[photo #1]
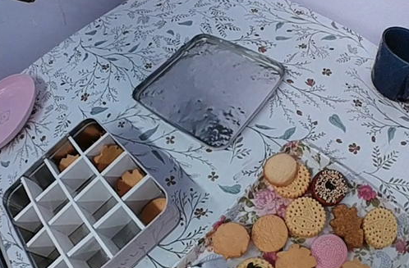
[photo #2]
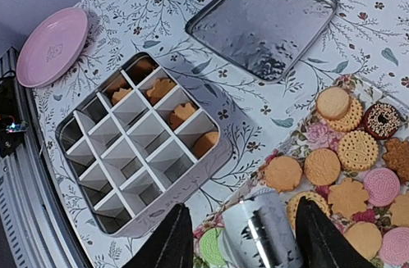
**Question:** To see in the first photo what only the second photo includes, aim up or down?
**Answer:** down

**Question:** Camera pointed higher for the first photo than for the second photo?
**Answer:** yes

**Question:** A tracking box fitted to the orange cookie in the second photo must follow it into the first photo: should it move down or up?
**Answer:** down

